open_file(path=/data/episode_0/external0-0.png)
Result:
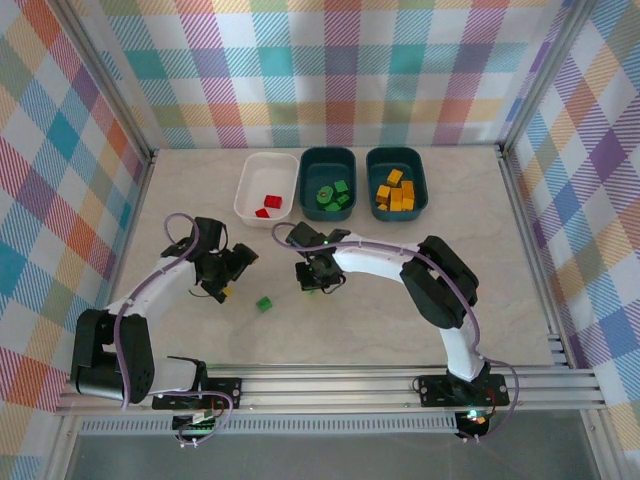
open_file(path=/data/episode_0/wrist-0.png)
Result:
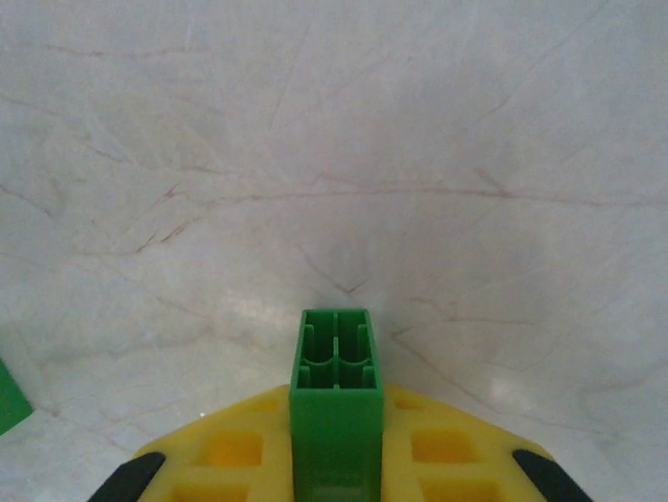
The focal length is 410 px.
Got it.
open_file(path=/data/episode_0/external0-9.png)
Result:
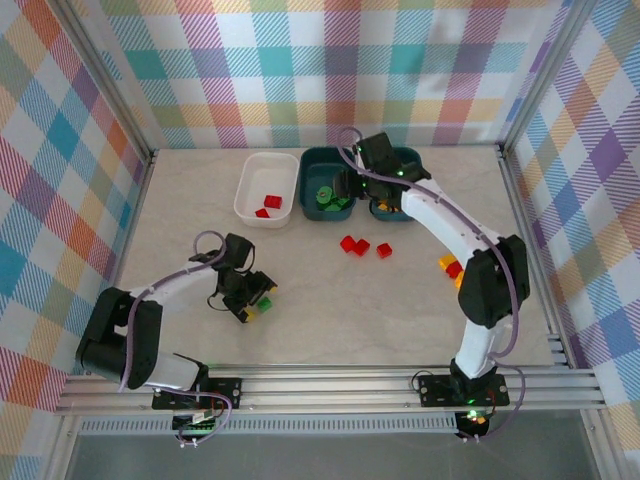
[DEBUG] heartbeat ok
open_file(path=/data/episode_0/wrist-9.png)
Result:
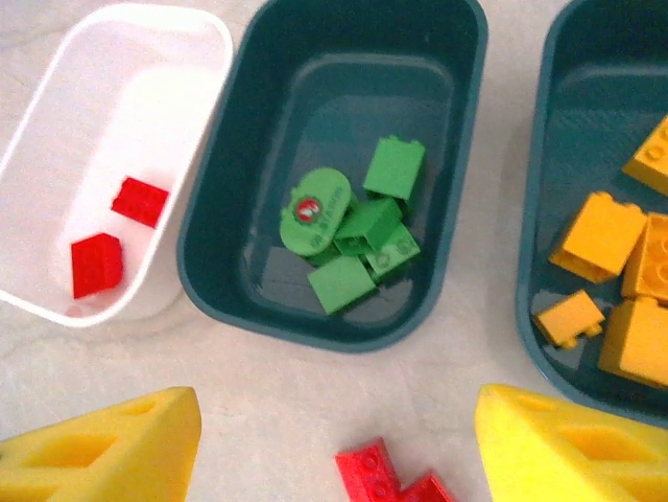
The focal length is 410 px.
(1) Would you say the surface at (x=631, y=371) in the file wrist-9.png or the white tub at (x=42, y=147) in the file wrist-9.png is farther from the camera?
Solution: the white tub at (x=42, y=147) in the file wrist-9.png
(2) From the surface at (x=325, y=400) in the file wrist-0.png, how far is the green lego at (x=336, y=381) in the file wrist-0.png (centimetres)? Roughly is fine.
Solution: approx. 1 centimeter
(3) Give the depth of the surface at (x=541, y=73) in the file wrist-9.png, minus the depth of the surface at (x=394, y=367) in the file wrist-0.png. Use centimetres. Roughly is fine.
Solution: 13 centimeters
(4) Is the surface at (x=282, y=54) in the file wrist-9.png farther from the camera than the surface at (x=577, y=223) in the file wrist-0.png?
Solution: yes
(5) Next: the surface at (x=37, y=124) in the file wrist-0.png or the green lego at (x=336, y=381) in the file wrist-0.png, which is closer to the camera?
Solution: the green lego at (x=336, y=381) in the file wrist-0.png
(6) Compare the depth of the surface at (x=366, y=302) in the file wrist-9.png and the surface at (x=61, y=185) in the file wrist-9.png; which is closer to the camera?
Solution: the surface at (x=366, y=302) in the file wrist-9.png
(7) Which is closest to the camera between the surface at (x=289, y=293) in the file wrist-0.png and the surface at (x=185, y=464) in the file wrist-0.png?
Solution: the surface at (x=185, y=464) in the file wrist-0.png
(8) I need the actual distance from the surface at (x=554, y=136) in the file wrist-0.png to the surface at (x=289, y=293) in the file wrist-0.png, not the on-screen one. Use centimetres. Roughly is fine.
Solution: approx. 7 centimeters
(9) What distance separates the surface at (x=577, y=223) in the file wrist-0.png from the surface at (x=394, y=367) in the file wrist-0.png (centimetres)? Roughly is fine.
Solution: approx. 5 centimeters
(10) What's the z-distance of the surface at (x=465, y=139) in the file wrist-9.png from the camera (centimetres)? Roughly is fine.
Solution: approx. 23 centimeters
